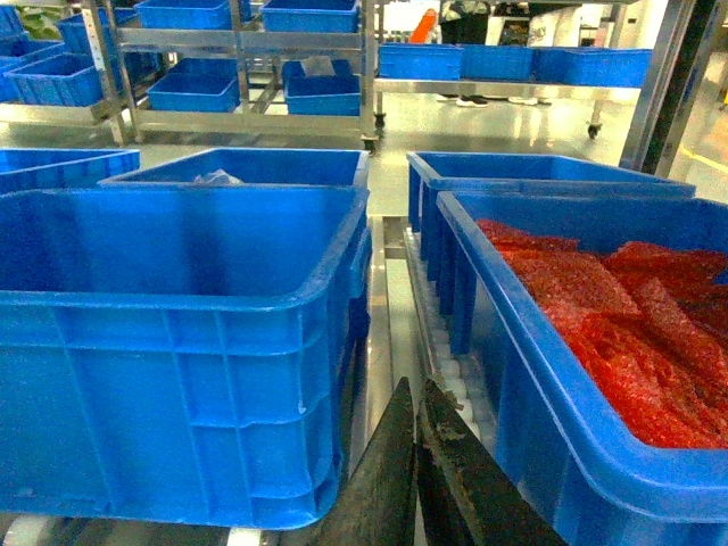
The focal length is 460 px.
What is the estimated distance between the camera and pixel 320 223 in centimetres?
55.6

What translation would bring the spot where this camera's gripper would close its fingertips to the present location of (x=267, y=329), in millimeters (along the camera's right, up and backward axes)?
(-63, -1, -132)

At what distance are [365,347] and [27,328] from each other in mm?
357

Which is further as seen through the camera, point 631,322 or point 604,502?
point 631,322

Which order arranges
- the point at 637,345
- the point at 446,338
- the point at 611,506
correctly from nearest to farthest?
the point at 611,506
the point at 637,345
the point at 446,338

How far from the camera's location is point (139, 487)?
28.4cm

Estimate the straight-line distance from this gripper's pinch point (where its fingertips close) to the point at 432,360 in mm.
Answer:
434

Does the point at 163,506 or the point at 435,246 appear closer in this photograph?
the point at 163,506

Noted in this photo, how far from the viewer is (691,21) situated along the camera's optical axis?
743 mm

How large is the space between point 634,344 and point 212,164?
2.863 ft

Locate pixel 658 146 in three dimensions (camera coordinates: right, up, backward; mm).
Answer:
(511, 244, -813)

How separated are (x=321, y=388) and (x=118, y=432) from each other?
0.121 m

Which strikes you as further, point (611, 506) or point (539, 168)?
point (539, 168)

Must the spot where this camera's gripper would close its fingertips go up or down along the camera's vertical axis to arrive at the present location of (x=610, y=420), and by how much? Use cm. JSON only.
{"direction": "down", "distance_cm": 2.9}

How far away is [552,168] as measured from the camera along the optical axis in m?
1.036

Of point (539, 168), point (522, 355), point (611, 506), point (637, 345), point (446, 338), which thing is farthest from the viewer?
point (539, 168)

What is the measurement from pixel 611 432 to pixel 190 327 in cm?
19.6

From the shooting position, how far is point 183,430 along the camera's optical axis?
26.2cm

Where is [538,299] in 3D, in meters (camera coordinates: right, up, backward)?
(0.160, -0.017, -0.439)

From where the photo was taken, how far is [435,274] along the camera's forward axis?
2.163 feet

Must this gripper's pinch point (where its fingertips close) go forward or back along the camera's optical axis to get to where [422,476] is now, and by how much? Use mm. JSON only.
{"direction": "back", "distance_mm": 24}

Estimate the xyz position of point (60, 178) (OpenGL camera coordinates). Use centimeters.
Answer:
(-54.5, 18.1, -78.8)

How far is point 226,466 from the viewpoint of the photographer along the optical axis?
27.2cm

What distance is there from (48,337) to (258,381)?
11.3cm

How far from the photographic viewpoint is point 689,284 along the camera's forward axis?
1.595ft

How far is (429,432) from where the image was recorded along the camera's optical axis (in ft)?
0.267

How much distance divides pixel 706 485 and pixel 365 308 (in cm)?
42.0
